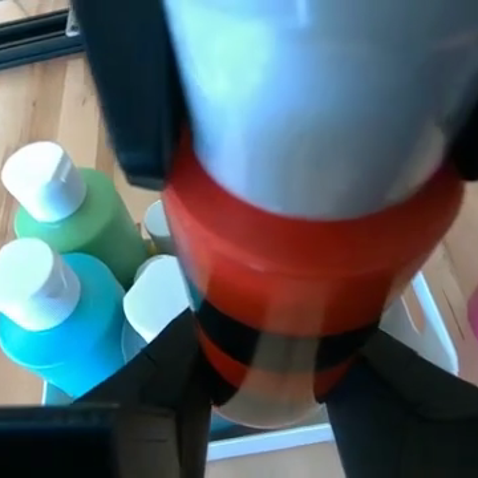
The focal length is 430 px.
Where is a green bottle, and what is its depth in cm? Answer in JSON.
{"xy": [82, 218], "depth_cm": 18.6}
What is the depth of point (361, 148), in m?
0.038
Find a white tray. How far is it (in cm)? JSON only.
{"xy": [432, 325], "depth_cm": 20.4}
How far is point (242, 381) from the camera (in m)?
0.075
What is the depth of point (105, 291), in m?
0.167
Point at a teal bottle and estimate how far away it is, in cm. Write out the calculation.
Position in the image: (56, 319)
Opposite edges: (24, 366), (91, 256)
Apparent span = √((91 - 24)² + (366 - 256)²) = 129 px
Actual span ≈ 4.8 cm
Depth = focal length × actual span / apparent span = 430 × 4.8 / 129 = 16.0 cm
